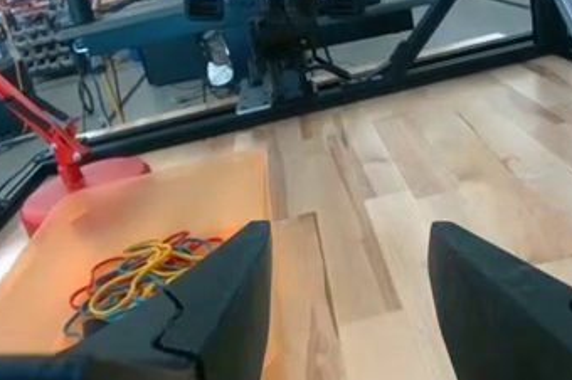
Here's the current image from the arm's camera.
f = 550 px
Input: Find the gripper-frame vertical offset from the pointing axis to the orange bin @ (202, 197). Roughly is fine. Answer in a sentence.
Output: Shift 0.13 m down.
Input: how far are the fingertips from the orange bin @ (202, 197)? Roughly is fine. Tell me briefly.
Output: About 0.34 m from the orange bin.
